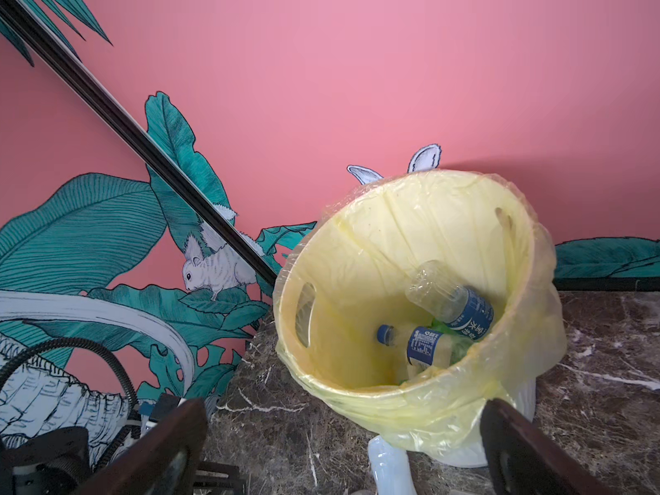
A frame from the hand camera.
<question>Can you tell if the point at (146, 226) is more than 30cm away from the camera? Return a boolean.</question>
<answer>true</answer>
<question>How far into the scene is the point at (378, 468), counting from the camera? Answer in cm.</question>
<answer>approx. 37.0cm</answer>
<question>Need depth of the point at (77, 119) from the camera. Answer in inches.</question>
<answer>approx. 23.4in</answer>
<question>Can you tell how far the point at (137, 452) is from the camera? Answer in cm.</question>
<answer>approx. 7.0cm</answer>
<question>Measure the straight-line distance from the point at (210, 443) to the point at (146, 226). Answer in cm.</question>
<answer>approx. 48.6cm</answer>
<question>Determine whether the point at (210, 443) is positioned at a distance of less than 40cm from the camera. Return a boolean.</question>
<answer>false</answer>
